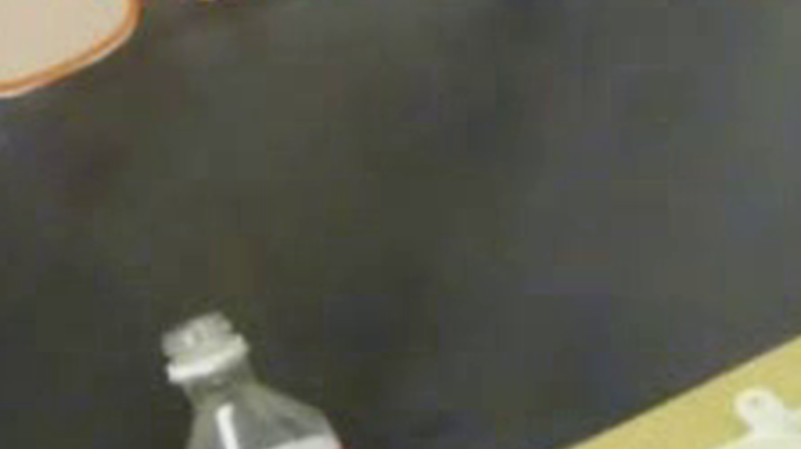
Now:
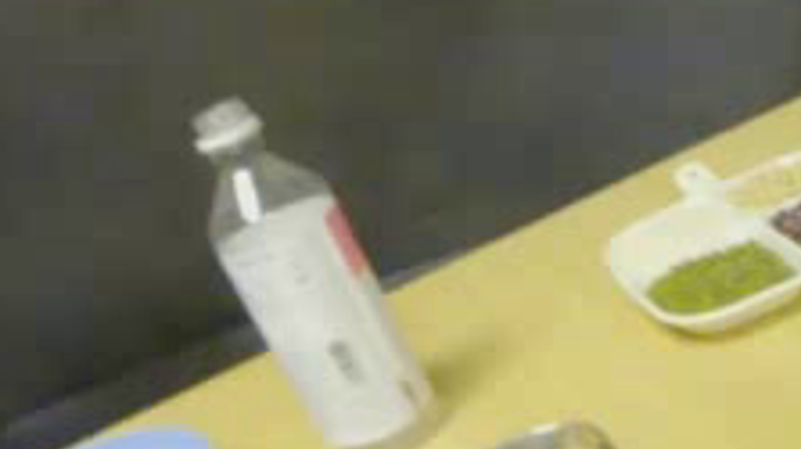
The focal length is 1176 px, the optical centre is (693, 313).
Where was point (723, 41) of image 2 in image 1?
[776, 239]
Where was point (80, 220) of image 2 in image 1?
[50, 417]
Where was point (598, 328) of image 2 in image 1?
out of view
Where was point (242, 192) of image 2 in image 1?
[224, 431]
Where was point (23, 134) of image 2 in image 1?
out of view
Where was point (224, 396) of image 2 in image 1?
out of view
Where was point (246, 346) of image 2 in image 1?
out of view
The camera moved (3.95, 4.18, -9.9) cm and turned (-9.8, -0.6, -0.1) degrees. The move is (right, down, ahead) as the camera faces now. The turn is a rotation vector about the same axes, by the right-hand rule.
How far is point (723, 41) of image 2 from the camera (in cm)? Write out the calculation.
Same point in image 1: (776, 239)
Lens distortion: too large to triangulate
Depth by eye ≈ 91.0 cm
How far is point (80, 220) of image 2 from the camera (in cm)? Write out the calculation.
Same point in image 1: (50, 417)
Lens distortion: too large to triangulate
Depth by eye ≈ 79.7 cm
